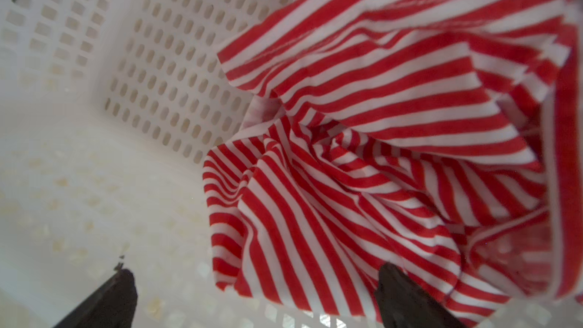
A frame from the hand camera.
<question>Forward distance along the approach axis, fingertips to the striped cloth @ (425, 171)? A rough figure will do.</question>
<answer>1 inch.</answer>
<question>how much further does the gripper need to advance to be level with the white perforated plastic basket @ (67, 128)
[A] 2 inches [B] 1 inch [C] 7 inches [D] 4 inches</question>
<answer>D</answer>
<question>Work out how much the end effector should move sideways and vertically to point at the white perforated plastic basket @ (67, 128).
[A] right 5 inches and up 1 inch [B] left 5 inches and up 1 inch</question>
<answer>B</answer>
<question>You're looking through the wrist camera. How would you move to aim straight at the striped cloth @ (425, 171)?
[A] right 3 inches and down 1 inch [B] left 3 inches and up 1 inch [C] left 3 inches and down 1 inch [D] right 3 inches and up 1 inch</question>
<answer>D</answer>
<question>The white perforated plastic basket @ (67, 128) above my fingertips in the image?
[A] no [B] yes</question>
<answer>B</answer>
